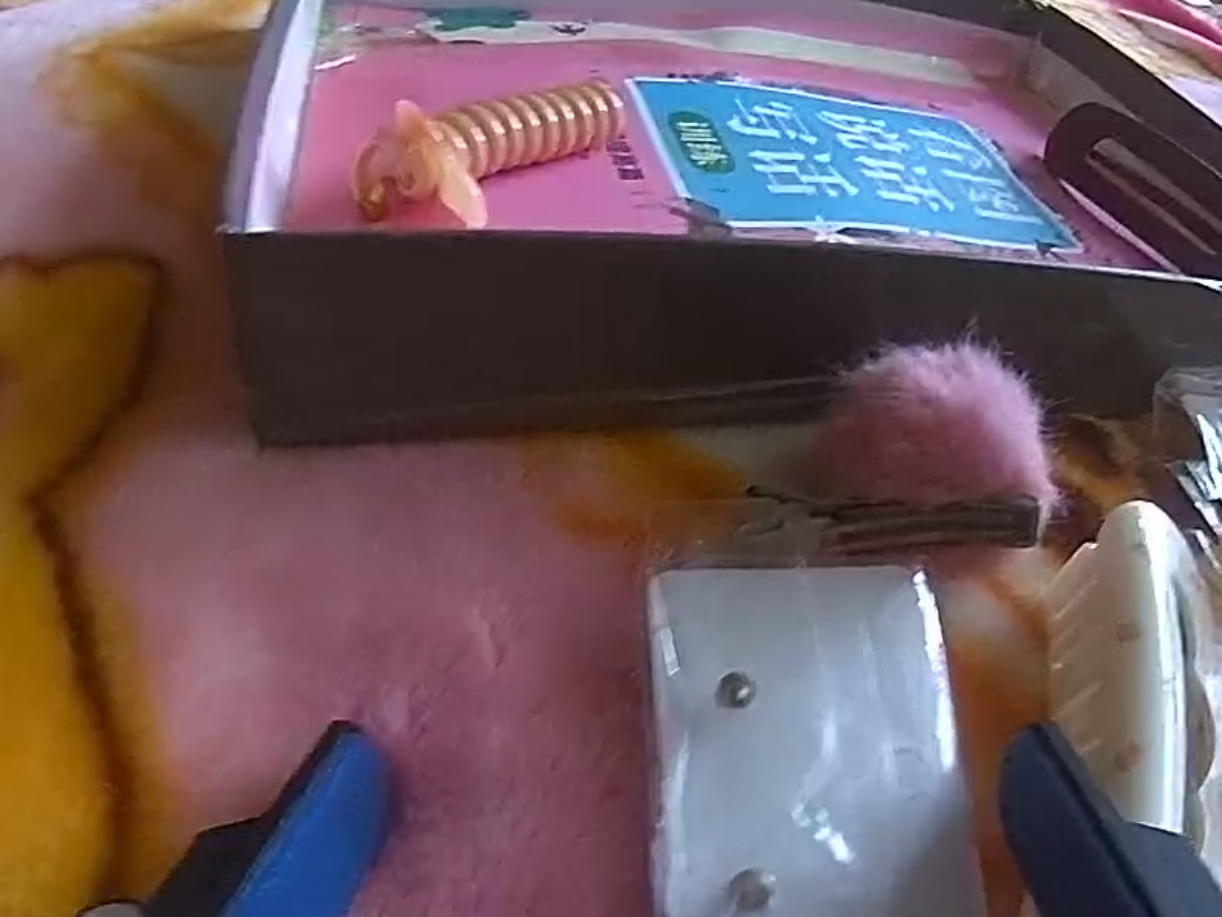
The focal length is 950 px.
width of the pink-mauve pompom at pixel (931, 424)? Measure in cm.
3.2 centimetres.

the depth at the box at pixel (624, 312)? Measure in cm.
14.4 centimetres.

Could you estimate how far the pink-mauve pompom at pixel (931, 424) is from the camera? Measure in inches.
5.3 inches.

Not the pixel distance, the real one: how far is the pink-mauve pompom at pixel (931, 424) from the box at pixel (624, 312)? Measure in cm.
4.9 centimetres.

